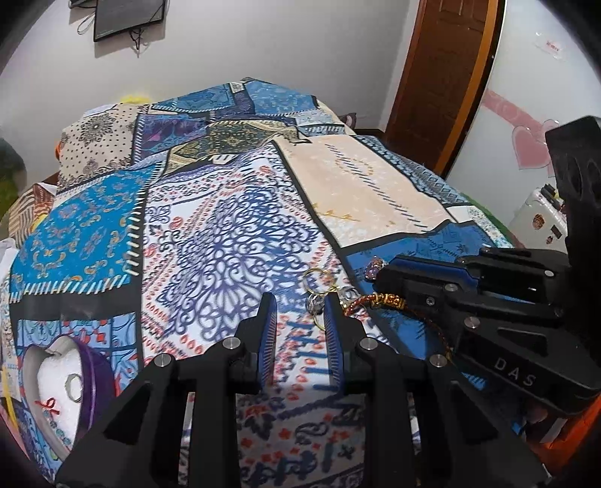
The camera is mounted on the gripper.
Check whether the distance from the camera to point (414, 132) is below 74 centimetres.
No.
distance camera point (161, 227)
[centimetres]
19.9 centimetres.
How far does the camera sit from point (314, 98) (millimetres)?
634 millimetres.
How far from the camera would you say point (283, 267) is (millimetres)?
141 millimetres.
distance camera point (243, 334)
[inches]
3.3 inches.
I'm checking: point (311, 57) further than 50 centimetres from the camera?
Yes.
